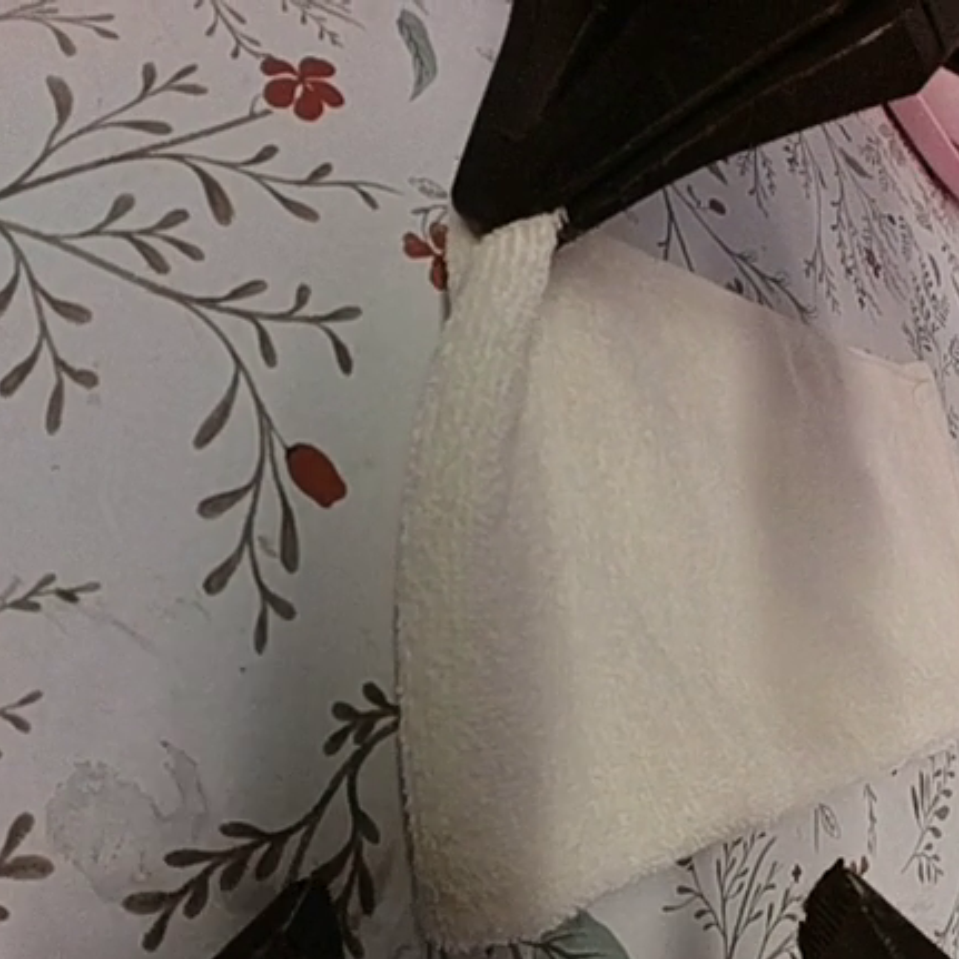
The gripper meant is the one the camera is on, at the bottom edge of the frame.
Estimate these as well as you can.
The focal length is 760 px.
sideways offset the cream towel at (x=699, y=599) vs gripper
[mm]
That's 27 millimeters right.
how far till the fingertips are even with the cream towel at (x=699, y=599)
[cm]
Roughly 6.9 centimeters.
